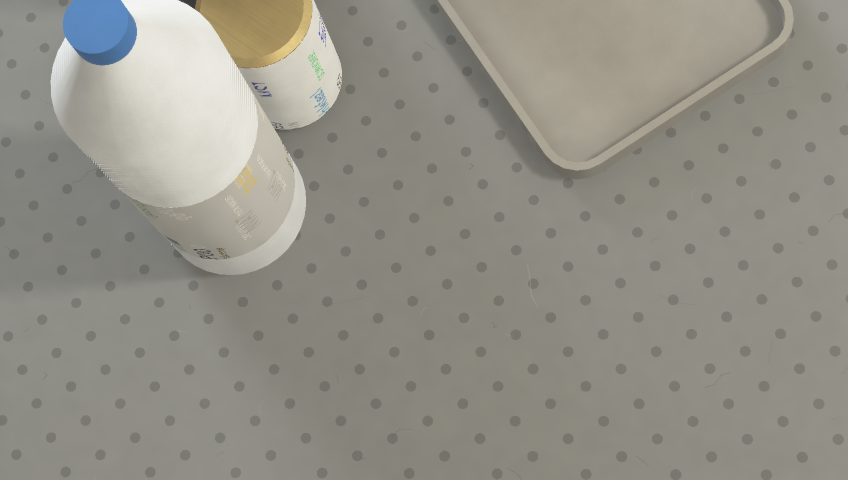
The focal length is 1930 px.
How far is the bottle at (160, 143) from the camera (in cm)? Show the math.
Physical span ≈ 8.7 cm
Opposite edges: (116, 185), (238, 69)
Apparent span = √((238 - 116)² + (185 - 69)²) = 168 px
Depth = focal length · physical span / apparent span = 1930 · 8.7 / 168 = 99.9 cm
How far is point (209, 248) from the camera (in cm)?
108.6
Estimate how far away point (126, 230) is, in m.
1.164
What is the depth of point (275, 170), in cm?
105.9
